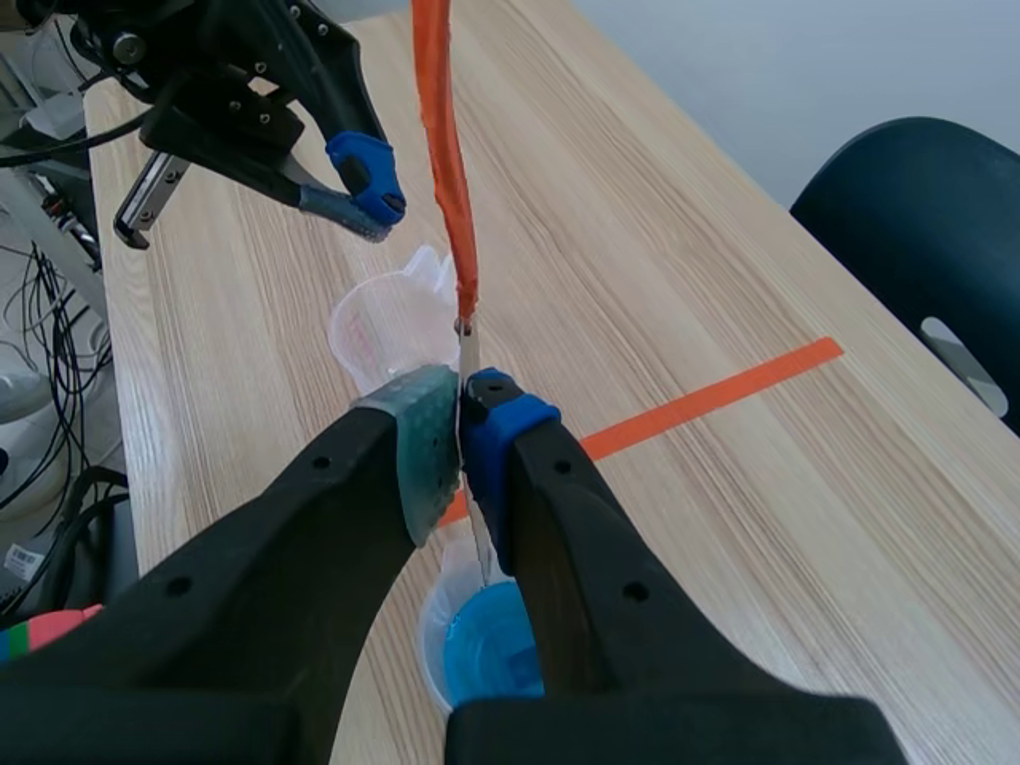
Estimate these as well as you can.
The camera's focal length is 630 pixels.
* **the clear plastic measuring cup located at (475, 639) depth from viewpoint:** 36.1 cm
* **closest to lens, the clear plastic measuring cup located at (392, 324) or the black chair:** the clear plastic measuring cup
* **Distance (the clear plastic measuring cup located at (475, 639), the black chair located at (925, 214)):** 52.8 cm
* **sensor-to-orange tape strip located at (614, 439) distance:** 45.5 cm
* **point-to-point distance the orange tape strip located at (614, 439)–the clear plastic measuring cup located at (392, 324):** 18.0 cm
